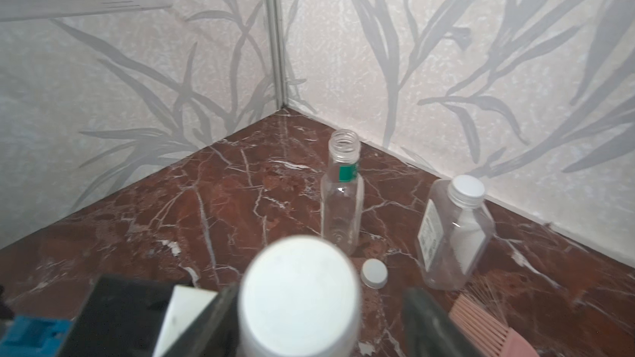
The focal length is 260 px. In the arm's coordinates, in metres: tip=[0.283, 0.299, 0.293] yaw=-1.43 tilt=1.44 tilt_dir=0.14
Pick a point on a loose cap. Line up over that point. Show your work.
Loose cap: pixel (373, 273)
Spot straight below the gripper: (322, 297)
Offset right in the image ≈ 0.076 m
Offset up in the image ≈ 0.179 m
Image right, in the arm's axes = (cos(yaw), sin(yaw)) = (cos(-1.43), sin(-1.43)) = (0.140, -0.990)
Image up, in the arm's axes = (-sin(yaw), cos(yaw)) = (0.990, 0.140)
Move = offset right × image right + offset up × image up = 0.076 × (0.140, -0.990) + 0.179 × (0.990, 0.140) = (0.188, -0.050) m
Target = tip + move = (0.283, 0.299) + (0.188, -0.050) = (0.471, 0.249) m
Distance to move = √(0.188² + (-0.050)²) = 0.195 m
Lined up before the move (within 0.02 m)? 0.195 ≥ 0.02, so no
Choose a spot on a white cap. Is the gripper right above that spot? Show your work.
White cap: pixel (299, 300)
Spot straight below the gripper: (322, 297)
Offset right in the image ≈ -0.006 m
Offset up in the image ≈ -0.008 m
Image right, in the arm's axes = (cos(yaw), sin(yaw)) = (cos(-1.43), sin(-1.43)) = (0.140, -0.990)
Image up, in the arm's axes = (-sin(yaw), cos(yaw)) = (0.990, 0.140)
Move = offset right × image right + offset up × image up = -0.006 × (0.140, -0.990) + (-0.008) × (0.990, 0.140) = (-0.009, 0.005) m
Target = tip + move = (0.283, 0.299) + (-0.009, 0.005) = (0.274, 0.304) m
Distance to move = √((-0.009)² + 0.005²) = 0.010 m
Lined up (within 0.02 m)? 0.010 < 0.02, so yes
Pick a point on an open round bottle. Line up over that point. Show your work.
Open round bottle: pixel (341, 197)
Spot straight below the gripper: (322, 297)
Offset right in the image ≈ 0.024 m
Offset up in the image ≈ 0.215 m
Image right, in the arm's axes = (cos(yaw), sin(yaw)) = (cos(-1.43), sin(-1.43)) = (0.140, -0.990)
Image up, in the arm's axes = (-sin(yaw), cos(yaw)) = (0.990, 0.140)
Move = offset right × image right + offset up × image up = 0.024 × (0.140, -0.990) + 0.215 × (0.990, 0.140) = (0.216, 0.006) m
Target = tip + move = (0.283, 0.299) + (0.216, 0.006) = (0.499, 0.305) m
Distance to move = √(0.216² + 0.006²) = 0.216 m
Lined up before the move (within 0.02 m)? 0.216 ≥ 0.02, so no
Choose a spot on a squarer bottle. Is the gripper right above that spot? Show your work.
Squarer bottle: pixel (454, 232)
Spot straight below the gripper: (322, 297)
Offset right in the image ≈ 0.161 m
Offset up in the image ≈ 0.162 m
Image right, in the arm's axes = (cos(yaw), sin(yaw)) = (cos(-1.43), sin(-1.43)) = (0.140, -0.990)
Image up, in the arm's axes = (-sin(yaw), cos(yaw)) = (0.990, 0.140)
Move = offset right × image right + offset up × image up = 0.161 × (0.140, -0.990) + 0.162 × (0.990, 0.140) = (0.183, -0.137) m
Target = tip + move = (0.283, 0.299) + (0.183, -0.137) = (0.466, 0.162) m
Distance to move = √(0.183² + (-0.137)²) = 0.229 m
Lined up (within 0.02 m)? 0.229 ≥ 0.02, so no
